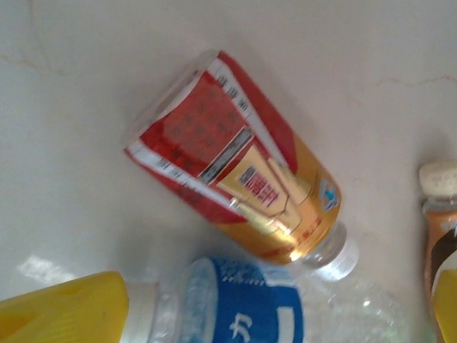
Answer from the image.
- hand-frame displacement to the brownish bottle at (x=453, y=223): right 11.8 cm / down 6.3 cm / forward 11.7 cm
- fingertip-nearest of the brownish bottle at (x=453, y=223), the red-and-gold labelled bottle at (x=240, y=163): red-and-gold labelled bottle
